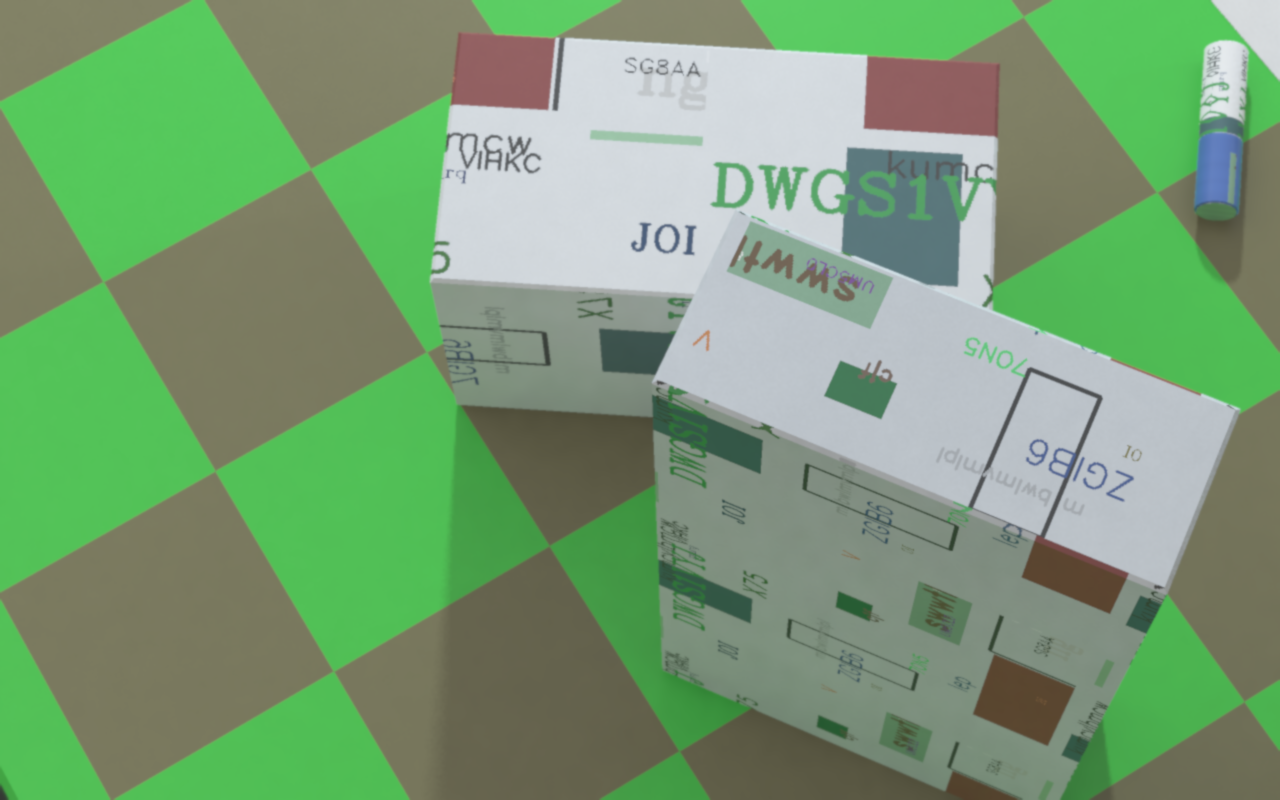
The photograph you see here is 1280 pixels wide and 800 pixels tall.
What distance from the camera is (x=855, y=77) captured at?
599 mm

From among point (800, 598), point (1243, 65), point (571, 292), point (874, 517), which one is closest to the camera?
point (874, 517)

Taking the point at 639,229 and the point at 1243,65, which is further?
the point at 1243,65

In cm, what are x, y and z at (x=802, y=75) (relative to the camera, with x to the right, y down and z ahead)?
(3.5, -7.0, 60.0)

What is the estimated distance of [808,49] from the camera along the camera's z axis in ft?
2.242

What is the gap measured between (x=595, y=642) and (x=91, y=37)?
20.2 centimetres

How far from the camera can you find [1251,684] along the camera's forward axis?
62.2 cm

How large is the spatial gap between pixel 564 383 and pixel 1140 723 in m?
0.151

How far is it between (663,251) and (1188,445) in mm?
159

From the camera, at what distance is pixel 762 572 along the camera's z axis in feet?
1.737

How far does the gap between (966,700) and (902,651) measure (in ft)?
0.066

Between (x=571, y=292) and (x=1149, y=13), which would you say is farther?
(x=1149, y=13)

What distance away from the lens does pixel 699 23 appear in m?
0.687

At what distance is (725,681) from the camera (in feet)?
2.002

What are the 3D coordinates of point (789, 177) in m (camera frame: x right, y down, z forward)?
(0.032, -0.048, 0.591)

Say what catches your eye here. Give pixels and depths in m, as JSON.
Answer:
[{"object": "box", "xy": [913, 514], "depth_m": 0.466}]

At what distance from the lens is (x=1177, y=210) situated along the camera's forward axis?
26.19 inches

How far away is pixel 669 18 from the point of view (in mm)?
687
